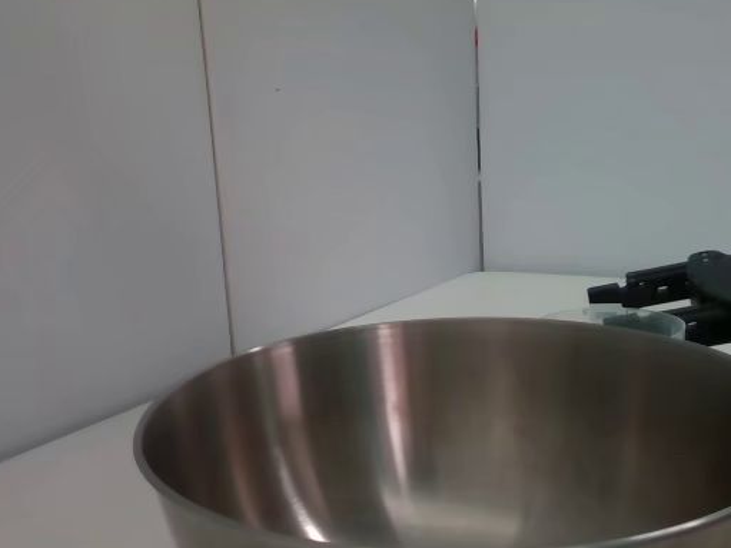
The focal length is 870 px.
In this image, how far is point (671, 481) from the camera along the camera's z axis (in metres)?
0.335

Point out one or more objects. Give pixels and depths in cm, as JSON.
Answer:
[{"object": "bowl", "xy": [474, 444], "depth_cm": 39.4}]

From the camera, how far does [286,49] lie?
27.12 inches

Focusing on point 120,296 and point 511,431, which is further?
point 120,296

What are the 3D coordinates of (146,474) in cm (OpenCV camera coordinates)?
(-6.5, 5.9, 25.3)

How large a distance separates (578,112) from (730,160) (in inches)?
5.89

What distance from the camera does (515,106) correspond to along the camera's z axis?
0.923 meters

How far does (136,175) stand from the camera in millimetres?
574

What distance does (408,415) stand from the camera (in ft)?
1.306

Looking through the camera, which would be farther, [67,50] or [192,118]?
[192,118]

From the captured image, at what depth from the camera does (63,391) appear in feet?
1.761

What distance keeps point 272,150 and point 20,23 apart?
22.7 centimetres

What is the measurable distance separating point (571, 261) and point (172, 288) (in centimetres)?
46.8

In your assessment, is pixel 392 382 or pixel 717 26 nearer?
pixel 392 382

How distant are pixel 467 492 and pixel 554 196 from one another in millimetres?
574

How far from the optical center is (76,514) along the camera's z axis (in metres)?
0.426

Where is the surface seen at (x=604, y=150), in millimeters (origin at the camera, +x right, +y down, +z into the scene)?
(233, -120, 875)

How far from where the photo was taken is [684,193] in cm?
83.7
